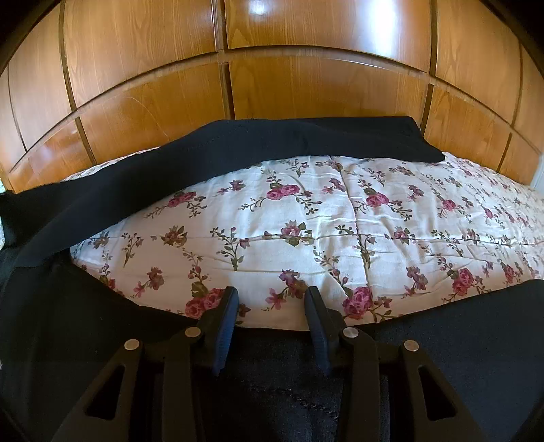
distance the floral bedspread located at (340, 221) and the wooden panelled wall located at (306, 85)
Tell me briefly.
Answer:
roughly 274 mm
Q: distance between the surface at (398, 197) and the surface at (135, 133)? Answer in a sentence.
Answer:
It's about 475 mm.
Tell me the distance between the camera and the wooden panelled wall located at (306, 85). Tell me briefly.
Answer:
Approximately 283 mm.
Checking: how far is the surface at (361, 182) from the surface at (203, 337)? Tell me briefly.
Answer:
Estimated: 200 mm.
